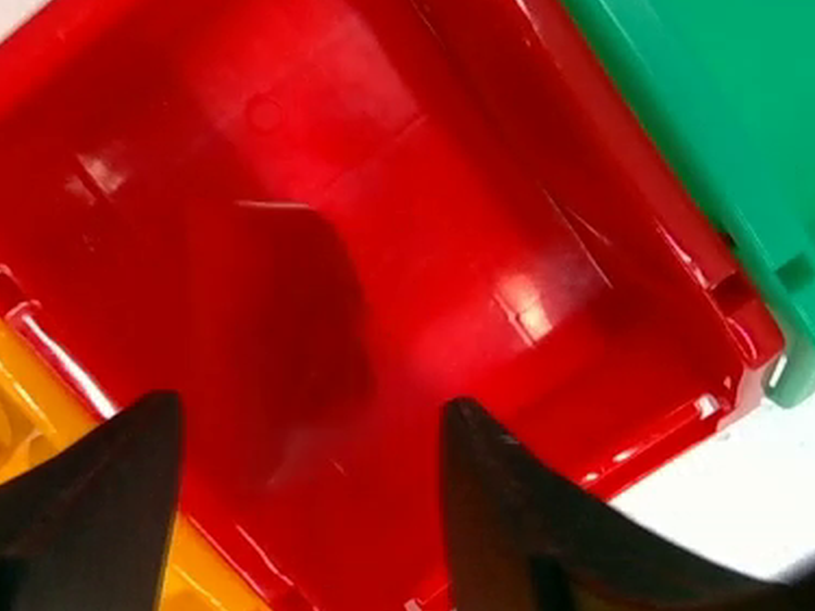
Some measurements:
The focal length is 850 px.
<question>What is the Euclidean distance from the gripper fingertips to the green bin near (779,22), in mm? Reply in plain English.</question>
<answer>My estimate: 170 mm.</answer>
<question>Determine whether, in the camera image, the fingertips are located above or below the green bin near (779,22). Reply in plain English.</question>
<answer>In the camera image, the fingertips are below the green bin near (779,22).</answer>
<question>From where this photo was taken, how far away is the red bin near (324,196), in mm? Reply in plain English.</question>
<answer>Around 232 mm.</answer>
